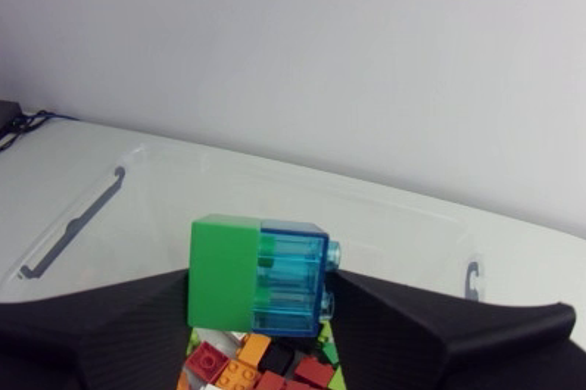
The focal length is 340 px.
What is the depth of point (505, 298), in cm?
33.4
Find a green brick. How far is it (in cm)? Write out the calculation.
Location: (224, 275)
Opposite edges: (191, 270), (255, 275)
Apparent span = sqrt((255 - 191)^2 + (275 - 270)^2) = 64 px
Physical span ≈ 2.1 cm
Depth = focal length * physical span / apparent span = 340 * 2.1 / 64 = 11.2 cm
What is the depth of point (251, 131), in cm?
54.7
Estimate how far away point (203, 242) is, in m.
0.106
